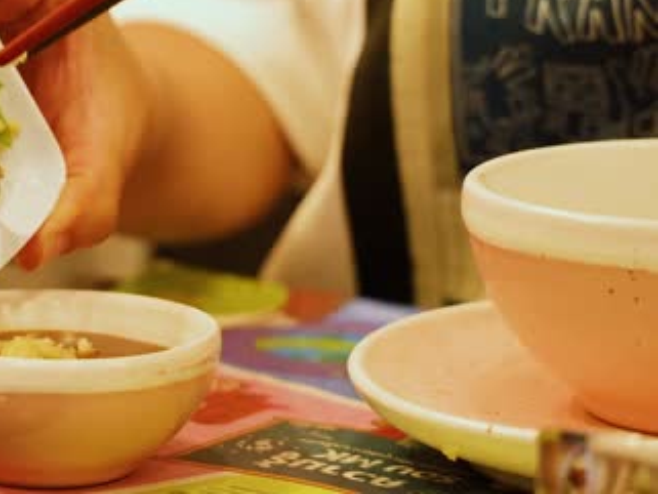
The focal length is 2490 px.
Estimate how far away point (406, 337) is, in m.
0.822
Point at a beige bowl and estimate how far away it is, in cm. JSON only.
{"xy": [44, 394], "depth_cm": 72.6}
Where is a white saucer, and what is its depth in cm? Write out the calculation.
Location: (464, 388)
Endpoints: (357, 345), (607, 427)
Size in pixels = √((607 - 357)² + (427 - 345)²) = 263 px
True size ≈ 8.3 cm
Depth = focal length × true size / size in pixels = 2490 × 8.3 / 263 = 78.6 cm
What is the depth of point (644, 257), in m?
0.703
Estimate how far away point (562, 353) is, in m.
0.742
